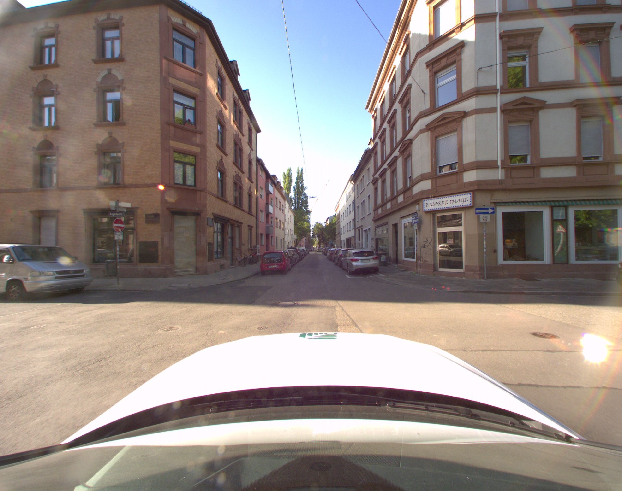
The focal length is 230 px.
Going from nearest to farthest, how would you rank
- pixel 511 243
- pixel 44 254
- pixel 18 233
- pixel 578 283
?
pixel 578 283 < pixel 44 254 < pixel 511 243 < pixel 18 233

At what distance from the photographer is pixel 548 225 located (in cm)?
1011

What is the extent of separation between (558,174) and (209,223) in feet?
56.5

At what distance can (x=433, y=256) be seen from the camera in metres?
11.8

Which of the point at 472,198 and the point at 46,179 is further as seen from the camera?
the point at 46,179

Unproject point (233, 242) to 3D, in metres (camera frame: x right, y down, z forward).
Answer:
(-6.42, -0.12, 18.29)

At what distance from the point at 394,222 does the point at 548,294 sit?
965cm

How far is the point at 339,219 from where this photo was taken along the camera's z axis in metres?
55.6

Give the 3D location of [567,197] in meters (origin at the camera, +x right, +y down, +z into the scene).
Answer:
(10.86, -1.99, 10.01)

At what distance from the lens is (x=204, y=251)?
515 inches

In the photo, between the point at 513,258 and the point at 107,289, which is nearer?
the point at 107,289

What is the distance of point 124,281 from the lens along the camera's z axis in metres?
11.3

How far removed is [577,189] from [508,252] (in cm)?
356

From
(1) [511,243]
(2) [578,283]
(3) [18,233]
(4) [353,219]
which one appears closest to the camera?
(2) [578,283]

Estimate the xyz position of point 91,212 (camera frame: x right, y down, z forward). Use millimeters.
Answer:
(-11677, -1611, 12130)

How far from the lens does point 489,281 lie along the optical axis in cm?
964

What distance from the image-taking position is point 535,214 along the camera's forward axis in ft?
35.0

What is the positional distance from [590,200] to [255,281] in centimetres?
1521

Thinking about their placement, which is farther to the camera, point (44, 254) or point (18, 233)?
point (18, 233)

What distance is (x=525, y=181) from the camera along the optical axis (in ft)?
33.3

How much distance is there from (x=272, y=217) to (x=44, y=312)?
28.4 m

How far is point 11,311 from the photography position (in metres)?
6.16

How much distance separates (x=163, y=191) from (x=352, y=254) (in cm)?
1068
